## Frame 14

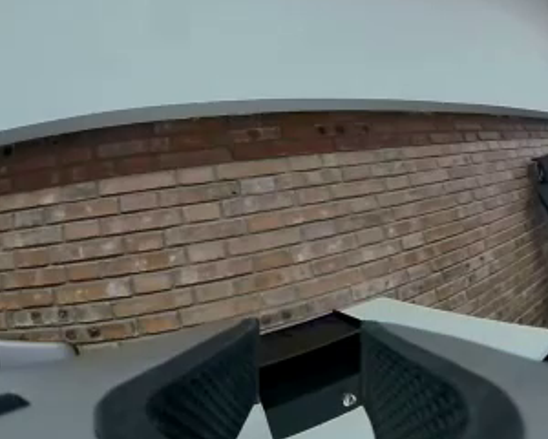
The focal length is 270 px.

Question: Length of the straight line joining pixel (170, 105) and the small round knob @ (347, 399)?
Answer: about 77 cm

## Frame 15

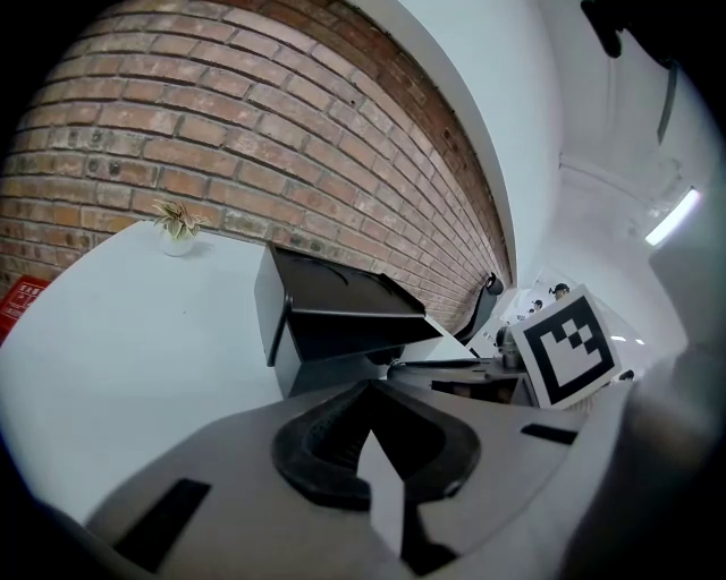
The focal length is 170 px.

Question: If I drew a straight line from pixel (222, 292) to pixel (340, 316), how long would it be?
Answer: about 18 cm

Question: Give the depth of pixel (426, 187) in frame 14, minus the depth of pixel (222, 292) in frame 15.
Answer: 80 cm

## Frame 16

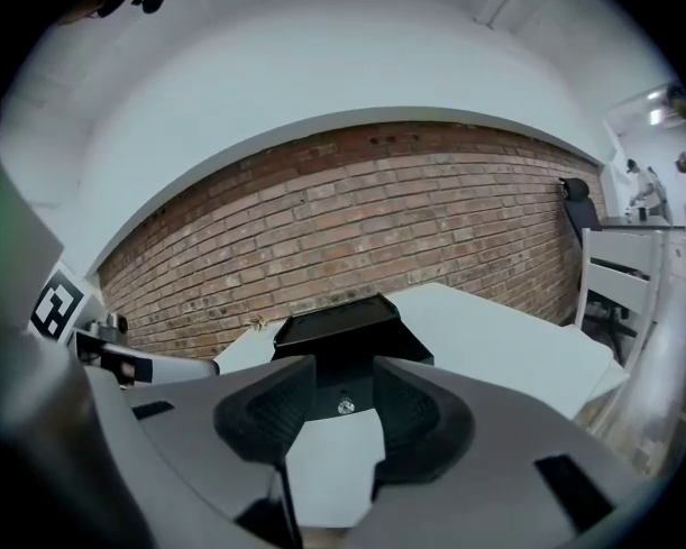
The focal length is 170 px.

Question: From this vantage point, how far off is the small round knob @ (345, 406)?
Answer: about 17 cm

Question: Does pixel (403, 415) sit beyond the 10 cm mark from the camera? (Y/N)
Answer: N

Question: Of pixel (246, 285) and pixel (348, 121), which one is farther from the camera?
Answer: pixel (246, 285)

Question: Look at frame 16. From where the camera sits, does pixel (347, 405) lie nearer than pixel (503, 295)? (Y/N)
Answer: Y

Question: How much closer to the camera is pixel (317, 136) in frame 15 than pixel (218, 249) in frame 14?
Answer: 50 cm

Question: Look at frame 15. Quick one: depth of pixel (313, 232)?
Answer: about 45 cm

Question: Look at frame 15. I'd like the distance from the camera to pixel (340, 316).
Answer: about 17 cm

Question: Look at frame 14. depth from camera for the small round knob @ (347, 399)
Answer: about 36 cm

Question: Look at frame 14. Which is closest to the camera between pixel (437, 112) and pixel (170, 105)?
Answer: pixel (170, 105)

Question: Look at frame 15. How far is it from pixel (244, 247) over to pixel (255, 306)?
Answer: about 22 cm

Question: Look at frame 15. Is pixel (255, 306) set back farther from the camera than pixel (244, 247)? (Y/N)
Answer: N

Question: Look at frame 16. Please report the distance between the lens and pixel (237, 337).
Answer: about 67 cm

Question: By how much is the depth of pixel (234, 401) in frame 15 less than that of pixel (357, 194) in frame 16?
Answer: 50 cm

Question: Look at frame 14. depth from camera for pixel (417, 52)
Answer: about 92 cm

